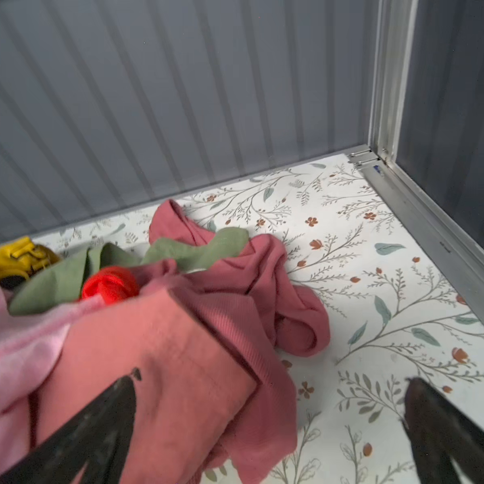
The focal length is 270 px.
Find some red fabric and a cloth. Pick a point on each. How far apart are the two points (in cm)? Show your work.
Red fabric: pixel (113, 283), depth ≈ 19.8 cm
Cloth: pixel (103, 351), depth ≈ 14.5 cm
Offset in the image plane ≈ 3.6 cm
Depth offset = 19.8 - 14.5 = 5.3 cm
Straight-line distance = sqrt(offset in the image plane^2 + depth offset^2) = sqrt(3.6^2 + 5.3^2) = 6.4 cm
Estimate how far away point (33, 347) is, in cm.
14.4
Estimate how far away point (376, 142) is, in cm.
48.8
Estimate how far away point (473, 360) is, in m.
0.22
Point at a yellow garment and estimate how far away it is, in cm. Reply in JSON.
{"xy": [17, 259], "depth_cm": 28.9}
